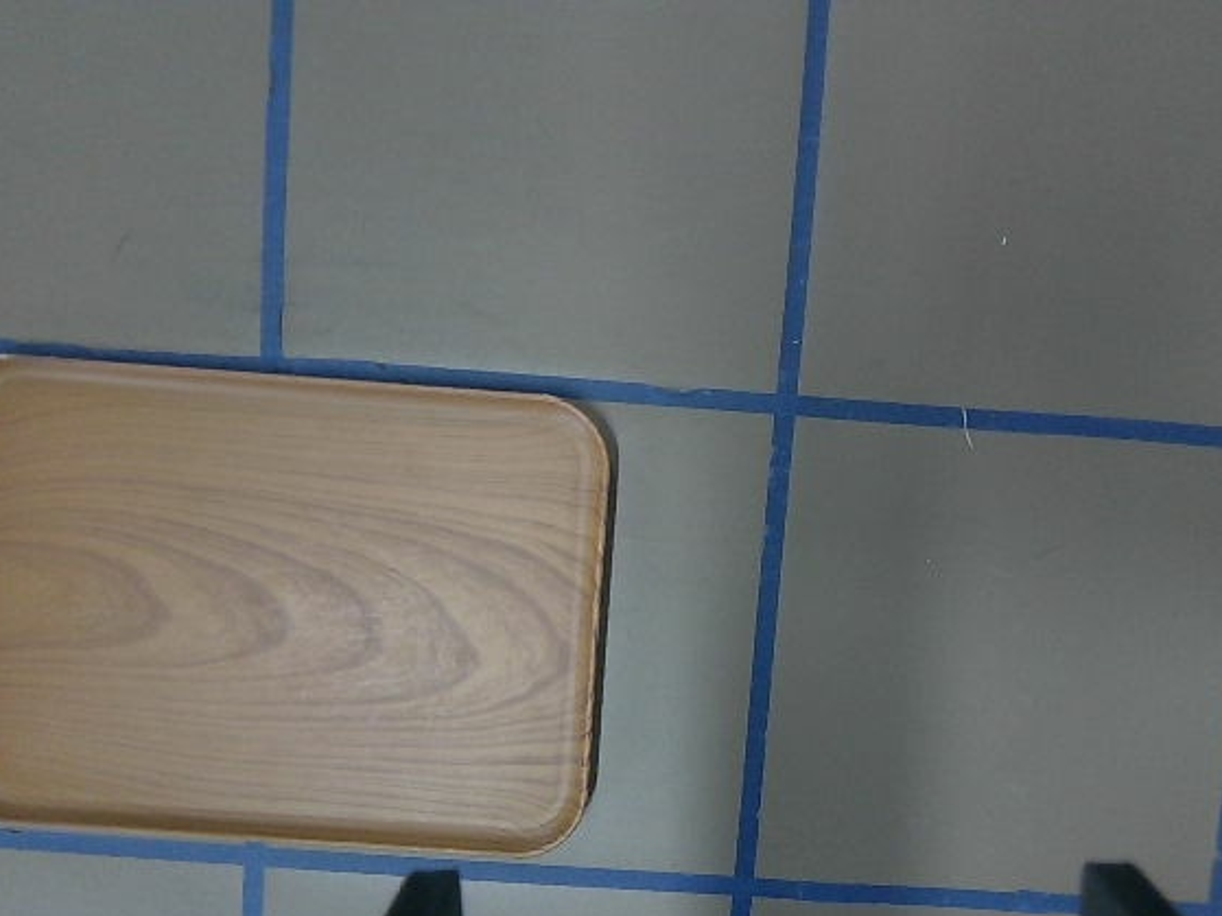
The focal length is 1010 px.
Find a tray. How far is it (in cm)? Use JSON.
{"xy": [289, 615], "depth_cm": 48.7}
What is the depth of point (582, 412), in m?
0.471
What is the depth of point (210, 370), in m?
0.474
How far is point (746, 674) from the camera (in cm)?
49.7
